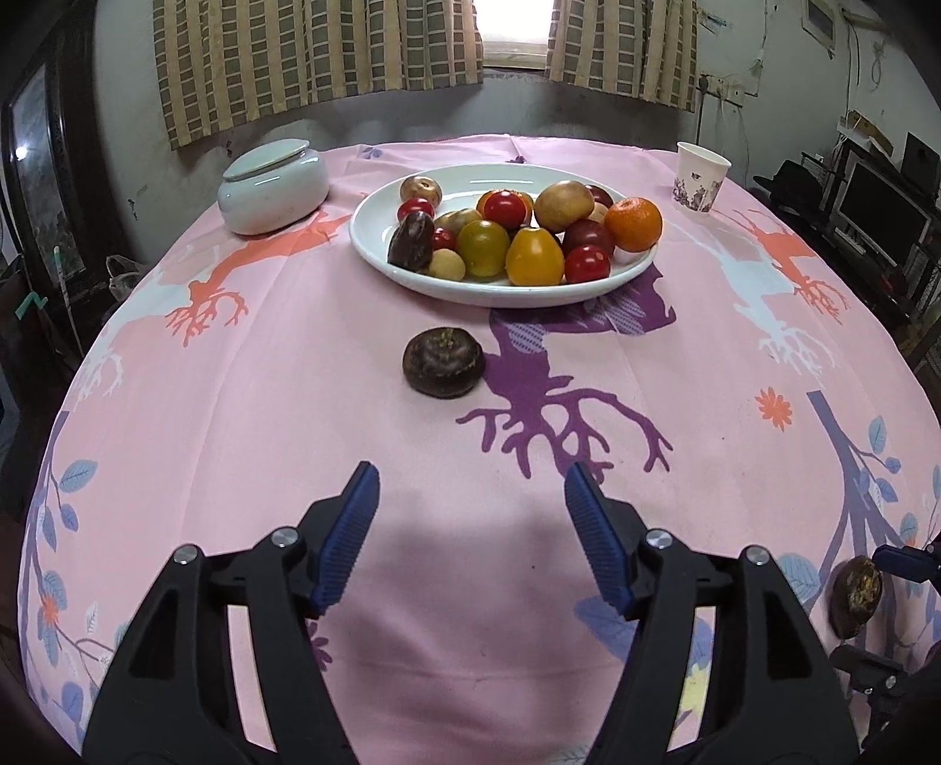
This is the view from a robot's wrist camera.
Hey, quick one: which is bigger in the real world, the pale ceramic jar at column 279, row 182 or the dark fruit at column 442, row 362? the pale ceramic jar
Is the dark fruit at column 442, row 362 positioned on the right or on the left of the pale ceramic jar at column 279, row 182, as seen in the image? right
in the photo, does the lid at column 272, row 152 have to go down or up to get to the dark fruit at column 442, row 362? down
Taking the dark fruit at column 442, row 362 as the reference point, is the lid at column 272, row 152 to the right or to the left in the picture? left
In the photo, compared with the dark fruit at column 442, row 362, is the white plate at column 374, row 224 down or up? up
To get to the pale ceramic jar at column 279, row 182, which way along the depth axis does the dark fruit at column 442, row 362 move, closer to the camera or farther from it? farther
